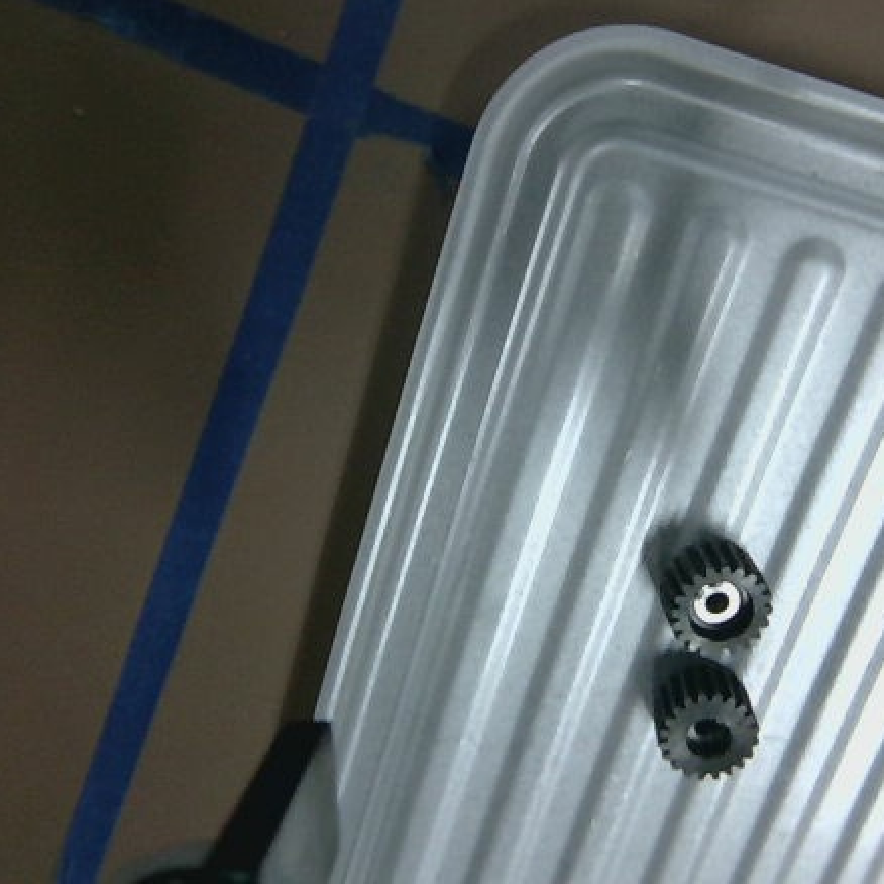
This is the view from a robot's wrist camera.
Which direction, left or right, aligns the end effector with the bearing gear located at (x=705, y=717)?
For the bearing gear located at (x=705, y=717), it's right.
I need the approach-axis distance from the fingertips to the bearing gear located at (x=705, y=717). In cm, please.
Something like 3.7 cm.
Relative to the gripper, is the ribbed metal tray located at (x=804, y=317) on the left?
No.
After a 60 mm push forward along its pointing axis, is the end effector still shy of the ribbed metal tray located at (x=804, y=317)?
No.
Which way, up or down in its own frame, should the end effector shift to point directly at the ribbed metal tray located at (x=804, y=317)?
You'd move up.
